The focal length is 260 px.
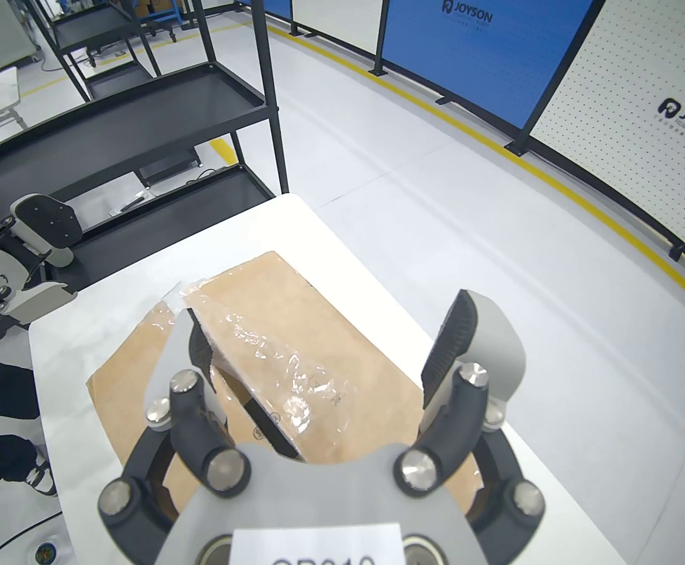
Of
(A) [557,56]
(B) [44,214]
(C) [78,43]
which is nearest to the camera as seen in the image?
(B) [44,214]

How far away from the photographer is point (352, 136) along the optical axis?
1840 millimetres

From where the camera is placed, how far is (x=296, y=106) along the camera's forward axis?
80.28 inches

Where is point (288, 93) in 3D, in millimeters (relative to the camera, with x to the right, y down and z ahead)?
(-348, -1669, 2134)

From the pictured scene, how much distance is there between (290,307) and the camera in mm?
277

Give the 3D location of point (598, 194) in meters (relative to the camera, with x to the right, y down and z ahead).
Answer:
(1.810, -0.655, 1.599)

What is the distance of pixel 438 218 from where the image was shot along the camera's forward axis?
1468mm

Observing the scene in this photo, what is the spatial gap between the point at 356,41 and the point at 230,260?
117.78 inches

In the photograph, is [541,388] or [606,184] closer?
[541,388]

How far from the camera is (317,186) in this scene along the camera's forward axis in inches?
61.68

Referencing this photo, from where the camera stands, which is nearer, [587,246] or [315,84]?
[587,246]

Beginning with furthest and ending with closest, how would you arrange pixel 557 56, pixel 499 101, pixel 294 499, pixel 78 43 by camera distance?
pixel 499 101, pixel 557 56, pixel 78 43, pixel 294 499

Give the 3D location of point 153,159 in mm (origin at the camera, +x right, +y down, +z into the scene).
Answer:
(-365, -273, 527)

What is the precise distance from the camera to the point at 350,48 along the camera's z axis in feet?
8.08

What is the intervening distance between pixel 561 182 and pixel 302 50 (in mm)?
2795

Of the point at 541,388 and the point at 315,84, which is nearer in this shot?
the point at 541,388

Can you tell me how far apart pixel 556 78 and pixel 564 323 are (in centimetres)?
150.5

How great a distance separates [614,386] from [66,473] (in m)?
1.73

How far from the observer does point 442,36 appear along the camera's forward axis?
1762 millimetres

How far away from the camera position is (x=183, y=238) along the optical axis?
2.772ft

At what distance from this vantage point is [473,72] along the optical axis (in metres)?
1.76

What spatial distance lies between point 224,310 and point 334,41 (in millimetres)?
3492

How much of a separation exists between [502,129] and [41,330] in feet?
8.59
